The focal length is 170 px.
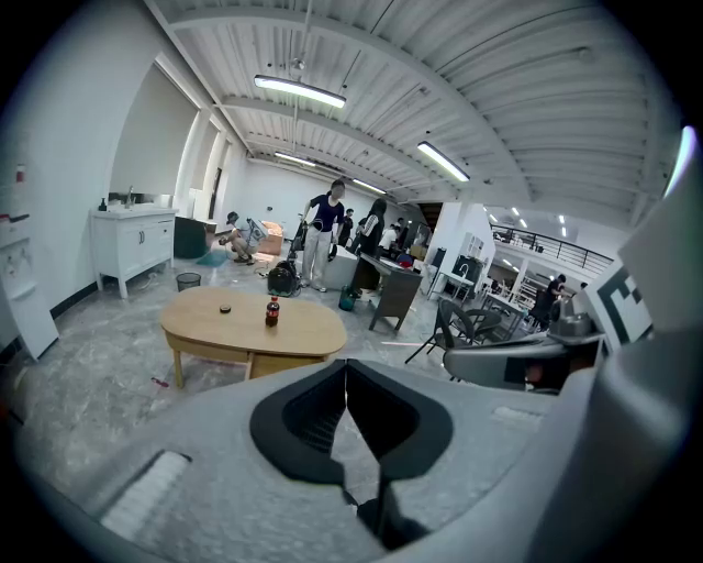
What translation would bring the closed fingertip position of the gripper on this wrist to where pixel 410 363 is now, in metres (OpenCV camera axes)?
(0.599, 0.764, 1.354)

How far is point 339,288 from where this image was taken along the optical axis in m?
2.802

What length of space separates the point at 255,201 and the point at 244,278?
146.61 inches

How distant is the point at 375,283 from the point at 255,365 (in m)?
2.055

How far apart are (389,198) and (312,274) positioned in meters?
4.035

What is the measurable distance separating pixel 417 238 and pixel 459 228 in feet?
5.714

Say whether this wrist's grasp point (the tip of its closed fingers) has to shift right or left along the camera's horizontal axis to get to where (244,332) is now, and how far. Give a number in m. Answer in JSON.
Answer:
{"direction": "left", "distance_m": 0.482}

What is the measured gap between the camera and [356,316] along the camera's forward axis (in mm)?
2098

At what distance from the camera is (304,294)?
2271mm

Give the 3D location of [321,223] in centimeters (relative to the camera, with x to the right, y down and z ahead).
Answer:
(-35.0, -73.6, 209.8)

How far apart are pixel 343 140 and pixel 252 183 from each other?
10.348ft

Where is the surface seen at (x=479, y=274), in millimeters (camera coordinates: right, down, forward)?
(3277, -137, 3506)

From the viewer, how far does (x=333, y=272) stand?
8.718 feet

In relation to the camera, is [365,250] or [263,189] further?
[263,189]

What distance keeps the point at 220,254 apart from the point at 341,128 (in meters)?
3.198

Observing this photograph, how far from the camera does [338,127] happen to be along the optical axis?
2335 mm

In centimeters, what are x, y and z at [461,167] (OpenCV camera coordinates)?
(219.2, -216.2, 246.2)

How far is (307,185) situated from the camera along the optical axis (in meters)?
4.768

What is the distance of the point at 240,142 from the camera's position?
327.0 cm

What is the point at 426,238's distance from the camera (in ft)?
17.373

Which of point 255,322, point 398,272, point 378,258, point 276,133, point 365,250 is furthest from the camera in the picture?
point 276,133

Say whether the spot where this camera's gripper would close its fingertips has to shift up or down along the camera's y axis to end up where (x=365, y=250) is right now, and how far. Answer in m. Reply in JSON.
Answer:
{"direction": "up", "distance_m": 0.473}

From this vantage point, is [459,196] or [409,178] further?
[409,178]

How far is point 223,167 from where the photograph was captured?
126.76 inches

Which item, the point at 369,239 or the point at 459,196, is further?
the point at 459,196

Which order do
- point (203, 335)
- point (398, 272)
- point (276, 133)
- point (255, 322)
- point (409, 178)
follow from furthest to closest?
point (409, 178) > point (276, 133) > point (398, 272) > point (255, 322) > point (203, 335)

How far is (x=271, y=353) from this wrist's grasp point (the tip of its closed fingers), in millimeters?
679
